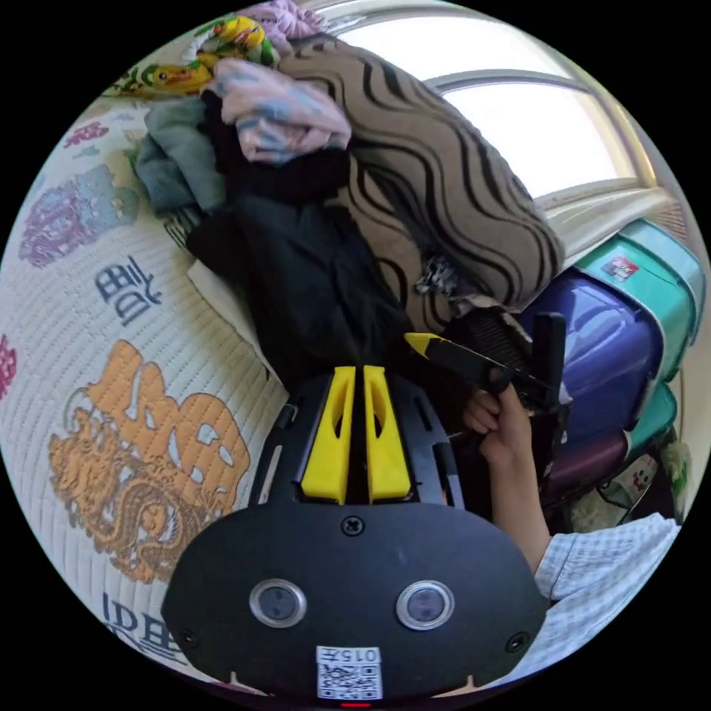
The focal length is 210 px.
Is distance camera to the surface at column 458, row 273 smaller than 0.5 meters? (Y/N) -> Y
Quick one: the surface at column 361, row 264 or the surface at column 311, row 232, which is farther out from the camera? -> Looks like the surface at column 361, row 264.
How far are the surface at column 361, row 264 and the surface at column 504, row 356 from each other? Round it. -> About 0.27 meters.
Is the surface at column 222, row 512 in excess of 0.3 meters from the lens? (Y/N) -> N
Give the depth of the surface at column 504, row 356 relative to the camera. Round it. -> Depth: 0.30 meters.
Is the surface at column 306, row 243 more distant from the camera than 0.1 meters? (Y/N) -> Y
what depth is the surface at column 296, row 523 at
Round it. -> 0.04 meters or so.
How far do you reckon the surface at column 296, row 523 is from the surface at column 458, row 273? Round it. -> It's about 0.45 meters.
